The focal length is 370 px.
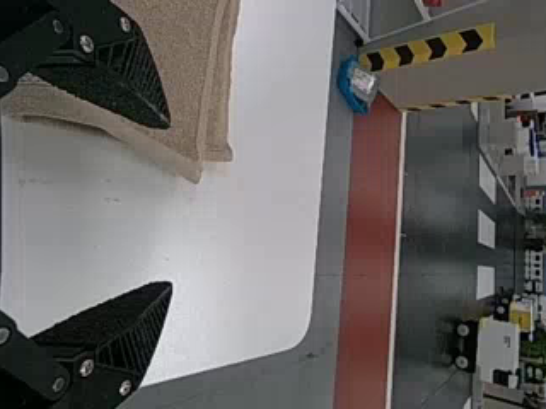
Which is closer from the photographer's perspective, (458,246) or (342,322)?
(342,322)

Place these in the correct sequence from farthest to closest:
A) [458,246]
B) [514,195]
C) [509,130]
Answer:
[514,195] → [509,130] → [458,246]

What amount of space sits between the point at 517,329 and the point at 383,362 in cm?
246.9

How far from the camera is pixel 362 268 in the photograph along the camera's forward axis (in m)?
2.42

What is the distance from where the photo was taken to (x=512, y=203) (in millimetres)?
10240

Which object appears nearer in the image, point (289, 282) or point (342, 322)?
point (289, 282)

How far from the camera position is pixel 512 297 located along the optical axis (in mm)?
7827

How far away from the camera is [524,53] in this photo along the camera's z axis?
75.27 inches

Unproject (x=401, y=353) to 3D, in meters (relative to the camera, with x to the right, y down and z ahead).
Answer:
(1.085, 1.259, 3.017)

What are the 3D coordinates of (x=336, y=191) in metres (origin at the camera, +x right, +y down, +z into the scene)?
(0.376, -0.074, 2.137)

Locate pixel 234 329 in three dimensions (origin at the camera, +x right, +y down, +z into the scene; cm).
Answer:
(-3.7, 12.4, 37.3)

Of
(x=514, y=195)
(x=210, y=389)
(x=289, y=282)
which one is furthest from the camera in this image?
(x=514, y=195)

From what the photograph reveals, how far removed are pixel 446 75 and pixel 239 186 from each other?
2.34 meters

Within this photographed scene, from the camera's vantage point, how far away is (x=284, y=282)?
0.43 meters

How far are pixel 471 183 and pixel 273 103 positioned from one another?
5.95m

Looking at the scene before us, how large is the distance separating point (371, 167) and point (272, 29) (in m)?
2.21

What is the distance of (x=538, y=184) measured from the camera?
12.34m

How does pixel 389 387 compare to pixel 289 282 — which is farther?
pixel 389 387

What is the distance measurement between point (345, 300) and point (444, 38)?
1630mm

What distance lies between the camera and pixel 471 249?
547.6cm

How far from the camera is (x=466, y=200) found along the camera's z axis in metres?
5.17

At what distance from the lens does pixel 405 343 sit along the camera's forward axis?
3068mm

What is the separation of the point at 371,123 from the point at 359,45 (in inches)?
20.37
